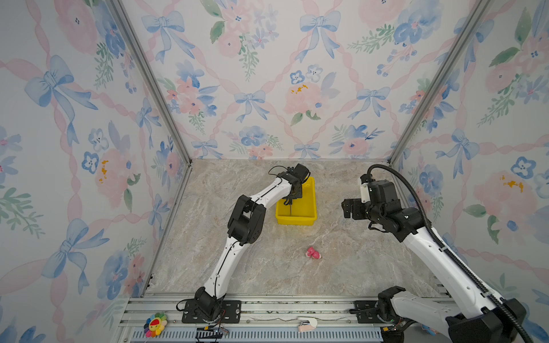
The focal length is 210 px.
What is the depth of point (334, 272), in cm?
84.6
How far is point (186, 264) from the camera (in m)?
0.863
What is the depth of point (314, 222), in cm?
97.3
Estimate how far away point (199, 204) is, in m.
1.042
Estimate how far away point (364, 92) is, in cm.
95.3
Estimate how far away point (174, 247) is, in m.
0.906
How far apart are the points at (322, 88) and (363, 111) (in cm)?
24.7
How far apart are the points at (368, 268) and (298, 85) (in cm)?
81.9
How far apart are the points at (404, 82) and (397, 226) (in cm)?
71.4
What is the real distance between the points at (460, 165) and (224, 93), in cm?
99.2
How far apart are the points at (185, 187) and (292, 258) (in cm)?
66.1
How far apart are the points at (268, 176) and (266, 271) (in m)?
0.495
